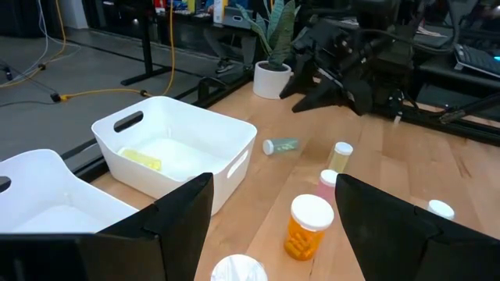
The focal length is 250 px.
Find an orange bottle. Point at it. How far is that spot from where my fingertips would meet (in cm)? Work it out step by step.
Where the fingertips would meet: pixel (275, 187), depth: about 11.0 cm
Orange bottle: pixel (311, 218), depth: about 25.4 cm
Ahead = object depth - fingertip depth = 25.4 - 11.0 = 14.4 cm
Right of the fingertips: about 4.9 cm
Down from the fingertips: about 5.7 cm
Distance = sqrt(ahead^2 + right^2 + down^2) = sqrt(14.4^2 + 4.9^2 + 5.7^2) = 16.2 cm
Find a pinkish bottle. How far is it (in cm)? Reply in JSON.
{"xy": [325, 191], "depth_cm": 32.4}
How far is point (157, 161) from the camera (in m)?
0.393
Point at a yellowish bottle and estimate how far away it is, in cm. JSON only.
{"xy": [342, 149], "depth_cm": 38.2}
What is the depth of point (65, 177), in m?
0.286
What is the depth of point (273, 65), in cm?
65.3
